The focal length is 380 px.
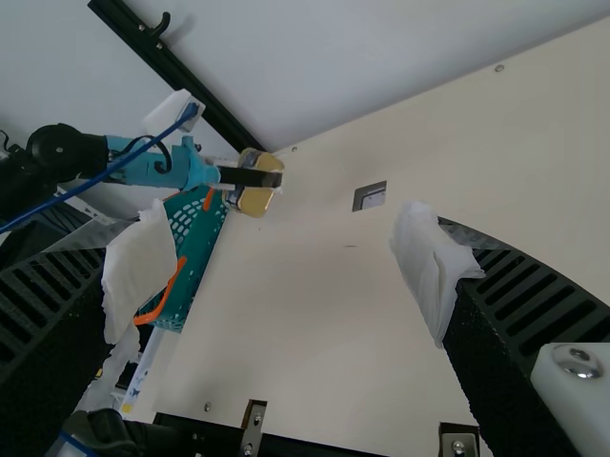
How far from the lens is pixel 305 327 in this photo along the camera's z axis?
56.3cm

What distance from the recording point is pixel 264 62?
0.77 metres

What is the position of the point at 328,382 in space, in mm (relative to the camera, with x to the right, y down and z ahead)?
(30, 203, 489)

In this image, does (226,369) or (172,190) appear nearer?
(226,369)

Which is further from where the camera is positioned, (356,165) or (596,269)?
(356,165)

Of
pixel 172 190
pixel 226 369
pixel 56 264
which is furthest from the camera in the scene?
pixel 172 190

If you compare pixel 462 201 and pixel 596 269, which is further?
pixel 462 201

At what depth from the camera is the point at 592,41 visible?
533 millimetres

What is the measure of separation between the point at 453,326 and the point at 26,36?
43.32 inches

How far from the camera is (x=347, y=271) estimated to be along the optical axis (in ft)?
1.88

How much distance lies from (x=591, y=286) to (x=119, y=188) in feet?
4.39

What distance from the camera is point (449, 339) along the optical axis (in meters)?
0.09

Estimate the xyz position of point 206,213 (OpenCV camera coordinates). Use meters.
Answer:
(-0.225, -0.032, 0.848)

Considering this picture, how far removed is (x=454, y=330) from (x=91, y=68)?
40.78 inches

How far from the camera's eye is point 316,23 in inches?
26.85

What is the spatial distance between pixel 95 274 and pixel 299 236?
60.0 cm

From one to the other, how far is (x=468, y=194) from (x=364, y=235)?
0.16 metres

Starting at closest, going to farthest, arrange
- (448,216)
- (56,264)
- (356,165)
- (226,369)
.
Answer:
(56,264) → (448,216) → (226,369) → (356,165)

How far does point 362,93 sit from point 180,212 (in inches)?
23.92

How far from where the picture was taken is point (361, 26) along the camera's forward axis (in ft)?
2.20

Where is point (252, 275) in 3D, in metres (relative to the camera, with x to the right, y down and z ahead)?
(-0.101, 0.090, 0.706)

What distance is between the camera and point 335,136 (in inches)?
31.22

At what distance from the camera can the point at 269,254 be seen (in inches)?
27.89
